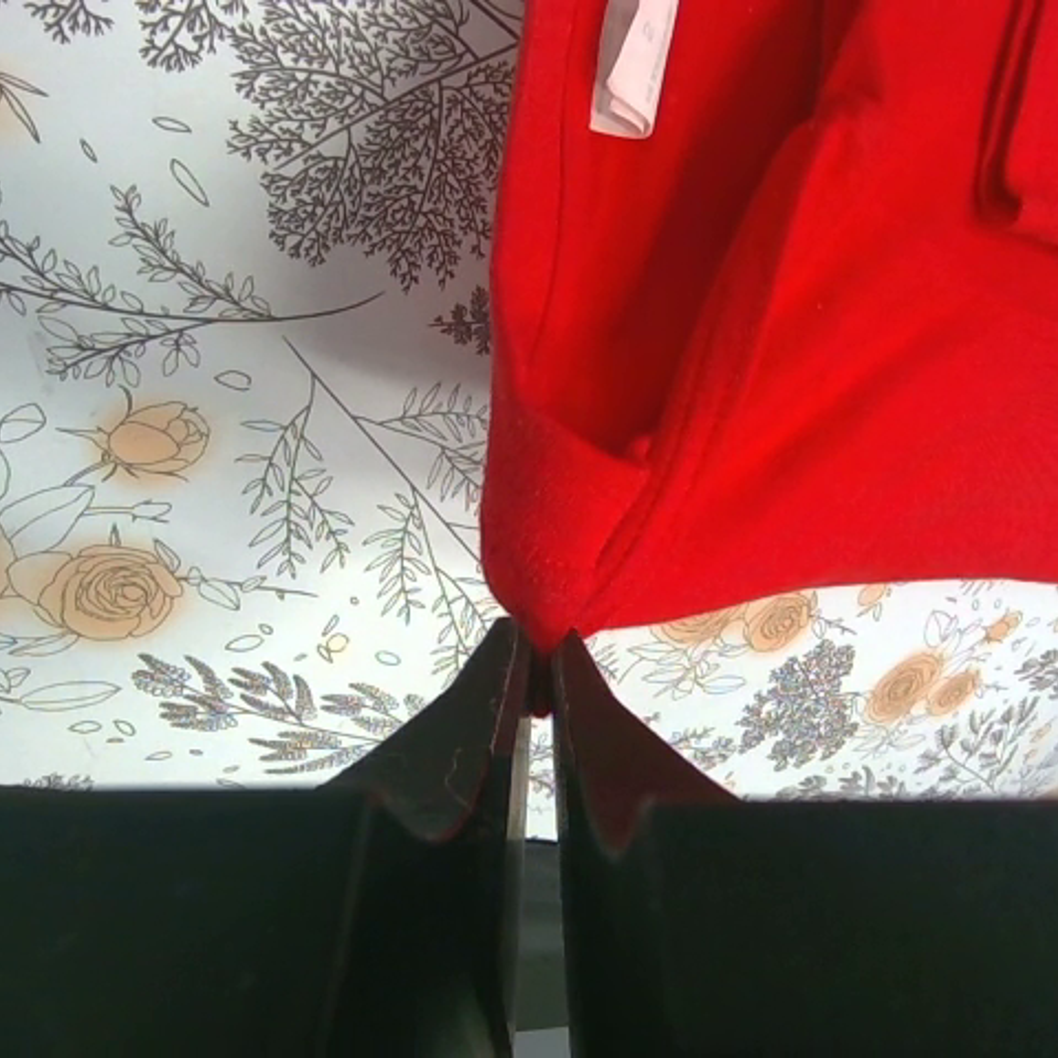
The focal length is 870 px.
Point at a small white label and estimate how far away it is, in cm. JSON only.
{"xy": [635, 38], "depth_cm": 14.9}
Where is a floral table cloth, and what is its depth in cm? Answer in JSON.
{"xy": [170, 236], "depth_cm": 15.7}
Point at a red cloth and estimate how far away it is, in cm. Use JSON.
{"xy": [909, 309], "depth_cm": 21.8}
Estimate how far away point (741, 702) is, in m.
0.326
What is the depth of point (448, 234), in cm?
17.8
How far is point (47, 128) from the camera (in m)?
0.140
